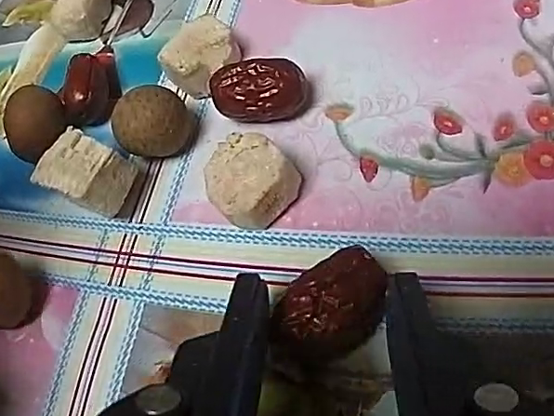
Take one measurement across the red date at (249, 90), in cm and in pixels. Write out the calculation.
Physical size: about 2.9 cm
Opposite edges: (209, 90), (309, 90)
Size in the image = 309 - 209 = 100 px
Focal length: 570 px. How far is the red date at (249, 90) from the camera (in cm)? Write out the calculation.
Depth = focal length * physical size / size in the image = 570 * 2.9 / 100 = 16.5 cm
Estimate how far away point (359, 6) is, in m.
0.187
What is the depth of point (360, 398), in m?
0.115
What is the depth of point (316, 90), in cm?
17.0
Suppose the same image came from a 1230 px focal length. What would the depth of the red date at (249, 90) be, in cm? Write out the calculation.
Depth = focal length * physical size / size in the image = 1230 * 2.9 / 100 = 35.7 cm
